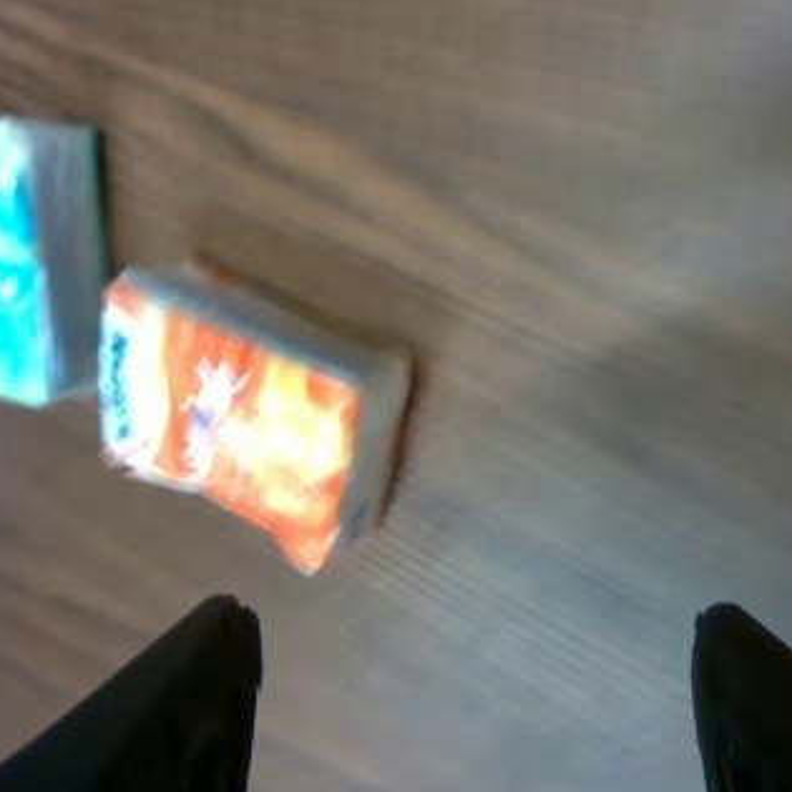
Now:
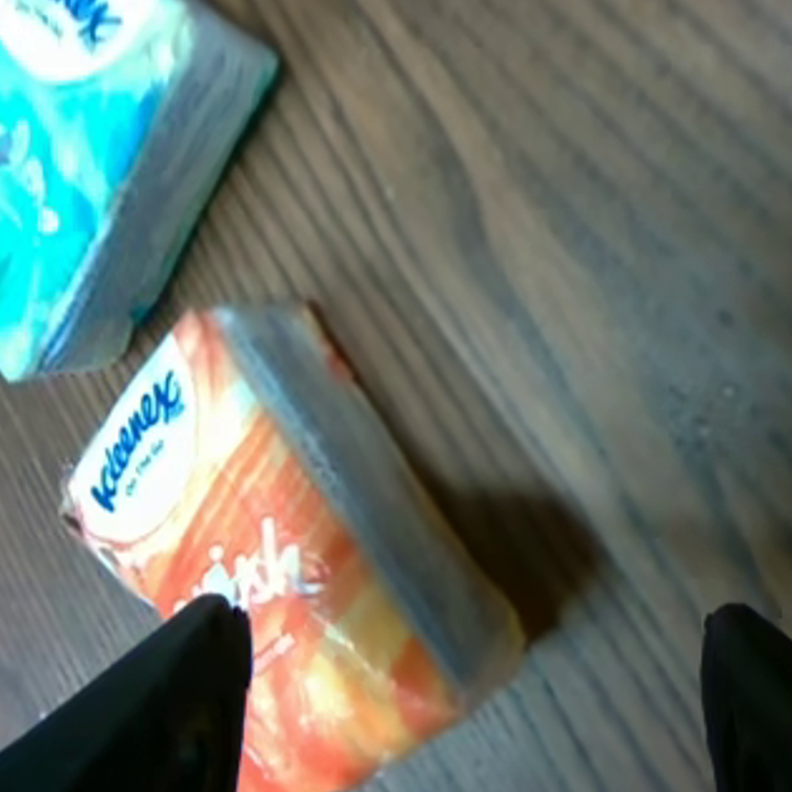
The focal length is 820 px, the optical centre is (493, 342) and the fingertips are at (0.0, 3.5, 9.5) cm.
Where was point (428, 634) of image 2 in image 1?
[319, 366]
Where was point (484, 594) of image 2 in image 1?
[365, 341]
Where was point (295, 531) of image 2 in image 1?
[216, 360]
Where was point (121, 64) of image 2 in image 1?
out of view
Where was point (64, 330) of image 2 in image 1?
[55, 355]
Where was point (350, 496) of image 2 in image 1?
[242, 324]
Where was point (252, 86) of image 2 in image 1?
[84, 152]
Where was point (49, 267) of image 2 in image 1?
[25, 321]
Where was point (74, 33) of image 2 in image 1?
out of view
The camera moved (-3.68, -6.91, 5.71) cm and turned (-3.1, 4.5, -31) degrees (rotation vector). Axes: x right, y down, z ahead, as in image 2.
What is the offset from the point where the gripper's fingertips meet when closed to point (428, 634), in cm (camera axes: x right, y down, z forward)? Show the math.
Match in image 1: (319, 366)
Lens distortion: small
Corrected for the turn = (319, 366) rotated by (3.1, -4.5, 31) degrees = (278, 211)
Parallax in y = 211 - 634 = -423 px
Pixels from centre = 211 - 342 = -131 px
Depth = (focal length * move down - pixels from centre * move ahead) / parallax = (820 * (-6.91) - (-131) * 5.71) / (-423) = (-5666.2 - (-748.01)) / (-423) = -4918.19 / (-423) = 11.6 cm
Right of the camera = (x - centre x) * depth / focal length = (428 - 493) * 11.6 / 820 = -0.9 cm
Down from the camera = (y - centre y) * depth / focal length = (634 - 342) * 11.6 / 820 = 4.1 cm
Offset = (right, down, depth) - fingertips = (-0.9, 4.1, 11.6) - (0.0, 3.5, 9.5) = (-0.9, 0.6, 2.1) cm
If I closed now, would that point be between the fingertips? no
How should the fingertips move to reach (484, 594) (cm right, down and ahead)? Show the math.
Match in image 1: (365, 341)
Lens distortion: small
Corrected for the turn = (365, 341) rotated by (3.1, -4.5, 31) degrees = (332, 214)
Parallax in y = 214 - 594 = -380 px
Pixels from centre = 214 - 342 = -128 px
Depth = (focal length * move down - pixels from centre * move ahead) / parallax = (820 * (-6.91) - (-128) * 5.71) / (-380) = (-5666.2 - (-730.88)) / (-380) = -4935.32 / (-380) = 13.0 cm
Right of the camera = (x - centre x) * depth / focal length = (484 - 493) * 13.0 / 820 = -0.1 cm
Down from the camera = (y - centre y) * depth / focal length = (594 - 342) * 13.0 / 820 = 4.0 cm
Offset = (right, down, depth) - fingertips = (-0.1, 4.0, 13.0) - (0.0, 3.5, 9.5) = (-0.1, 0.5, 3.5) cm
If I closed now, would that point be between the fingertips? no
